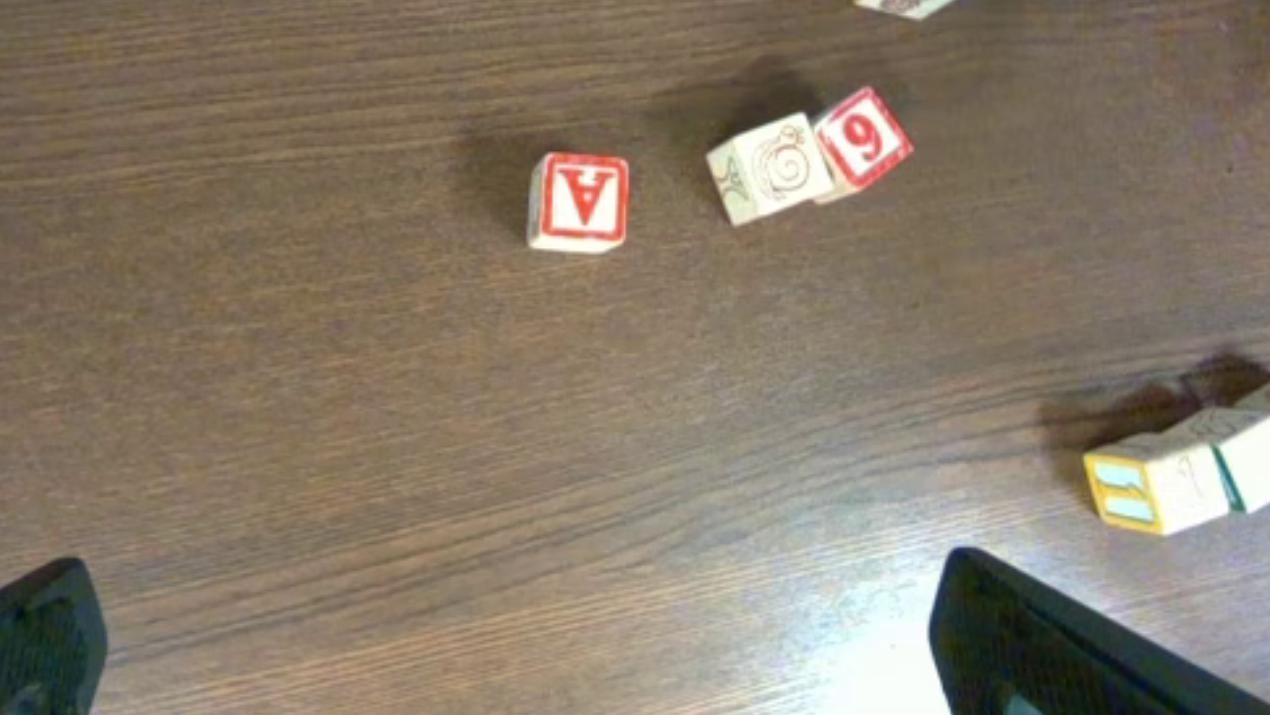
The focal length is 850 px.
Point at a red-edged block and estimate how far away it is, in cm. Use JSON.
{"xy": [582, 182], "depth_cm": 29.5}
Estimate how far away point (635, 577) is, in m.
0.32
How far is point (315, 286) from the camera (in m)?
0.31
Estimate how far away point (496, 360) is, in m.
0.32
